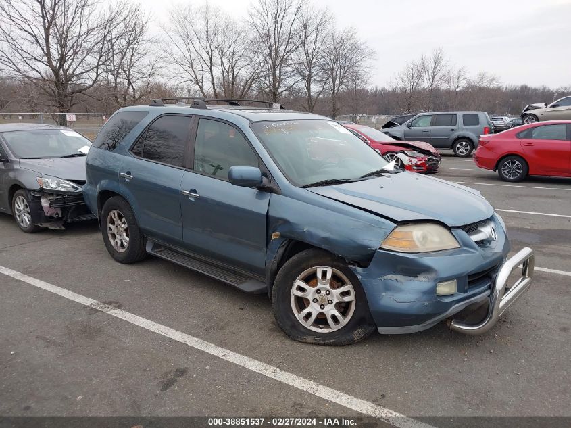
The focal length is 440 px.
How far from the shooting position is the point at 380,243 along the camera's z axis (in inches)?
116

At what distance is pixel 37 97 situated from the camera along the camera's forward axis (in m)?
22.8

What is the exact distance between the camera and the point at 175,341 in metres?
3.39

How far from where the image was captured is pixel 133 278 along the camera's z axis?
15.5 feet

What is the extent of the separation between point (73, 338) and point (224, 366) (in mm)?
1308

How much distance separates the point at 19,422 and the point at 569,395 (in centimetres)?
327

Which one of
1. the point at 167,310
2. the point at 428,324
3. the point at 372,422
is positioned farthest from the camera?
the point at 167,310

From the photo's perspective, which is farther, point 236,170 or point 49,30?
point 49,30

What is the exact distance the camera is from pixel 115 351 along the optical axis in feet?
10.7

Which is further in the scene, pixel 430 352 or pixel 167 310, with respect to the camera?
pixel 167 310

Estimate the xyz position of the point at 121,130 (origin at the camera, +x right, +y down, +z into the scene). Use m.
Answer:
(-1.91, -0.97, 5.10)

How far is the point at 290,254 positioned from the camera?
11.4 ft

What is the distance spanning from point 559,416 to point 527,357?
2.15 feet

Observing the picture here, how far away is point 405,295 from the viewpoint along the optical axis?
2.89 meters

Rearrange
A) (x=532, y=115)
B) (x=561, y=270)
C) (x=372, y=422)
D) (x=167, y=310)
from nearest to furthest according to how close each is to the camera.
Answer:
1. (x=372, y=422)
2. (x=167, y=310)
3. (x=561, y=270)
4. (x=532, y=115)

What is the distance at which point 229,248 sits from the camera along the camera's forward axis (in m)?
3.83

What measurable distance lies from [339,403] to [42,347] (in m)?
2.27

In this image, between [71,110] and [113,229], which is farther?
[71,110]

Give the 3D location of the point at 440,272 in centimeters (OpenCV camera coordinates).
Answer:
(102, 38, 288)

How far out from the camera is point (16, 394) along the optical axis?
9.04ft

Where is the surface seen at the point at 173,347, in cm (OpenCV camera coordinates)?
(-85, 101, 331)

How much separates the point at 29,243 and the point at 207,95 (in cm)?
4218

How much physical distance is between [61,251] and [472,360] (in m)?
5.03
